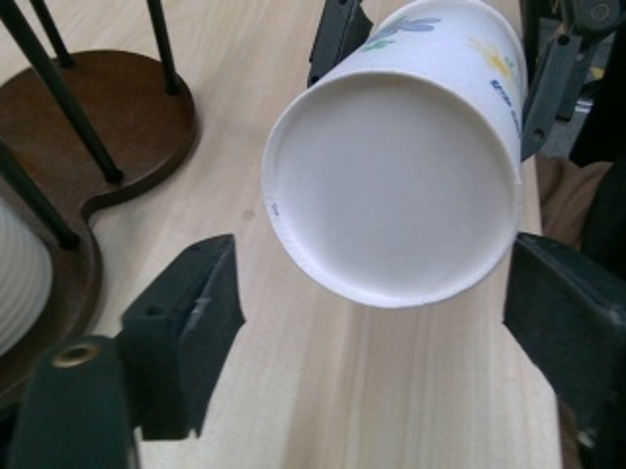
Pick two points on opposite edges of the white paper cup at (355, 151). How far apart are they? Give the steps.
Physical size: about 5.1 cm
Edge pixels: (267, 148), (519, 157)
Size in pixels = sqrt((519 - 267)^2 + (157 - 148)^2) = 252 px
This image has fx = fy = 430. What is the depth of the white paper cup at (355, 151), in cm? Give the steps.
Distance = focal length * physical size / size in pixels = 430 * 5.1 / 252 = 8.7 cm
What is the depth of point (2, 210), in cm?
14.9
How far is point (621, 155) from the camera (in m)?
0.448
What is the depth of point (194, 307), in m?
0.075
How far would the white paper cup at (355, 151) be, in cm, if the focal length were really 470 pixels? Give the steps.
Distance = focal length * physical size / size in pixels = 470 * 5.1 / 252 = 9.5 cm
